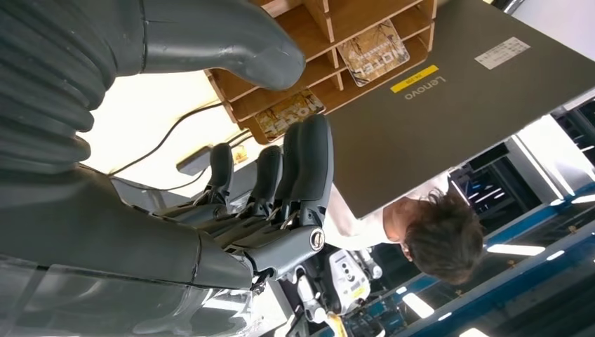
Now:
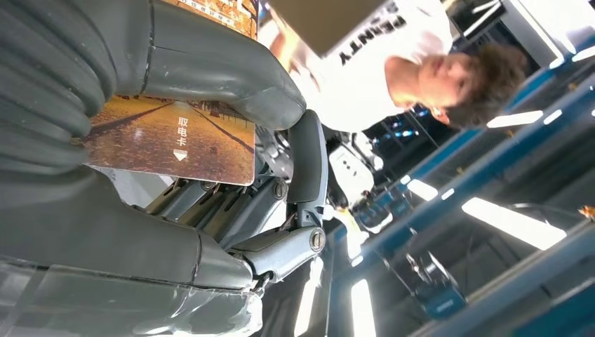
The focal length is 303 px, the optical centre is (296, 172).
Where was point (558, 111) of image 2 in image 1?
[561, 251]
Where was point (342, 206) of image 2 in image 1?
[334, 310]
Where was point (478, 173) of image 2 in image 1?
[479, 299]
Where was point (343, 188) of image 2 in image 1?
[338, 292]
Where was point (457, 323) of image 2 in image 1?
out of view
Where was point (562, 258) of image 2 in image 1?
out of view
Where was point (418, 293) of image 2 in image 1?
out of view
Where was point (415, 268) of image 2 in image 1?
out of view
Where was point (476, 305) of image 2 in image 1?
out of view
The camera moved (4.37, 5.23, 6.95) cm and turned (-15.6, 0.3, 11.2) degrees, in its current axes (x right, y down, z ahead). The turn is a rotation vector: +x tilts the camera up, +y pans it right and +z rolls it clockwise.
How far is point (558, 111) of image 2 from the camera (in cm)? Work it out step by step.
In image 1: (561, 251)
Lens distortion: small
Without the rotation = (561, 251) rotated by (15.6, -0.3, -11.2) degrees = (558, 116)
Disparity in y = 116 - 111 = 5 px, too small to triangulate
Estimated depth ≈ 366.4 cm
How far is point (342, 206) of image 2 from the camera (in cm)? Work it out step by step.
In image 1: (334, 310)
Lens distortion: small
Without the rotation = (334, 310) rotated by (15.6, -0.3, -11.2) degrees = (346, 211)
Disparity in y = 211 - 206 = 5 px, too small to triangulate
Estimated depth ≈ 208.3 cm
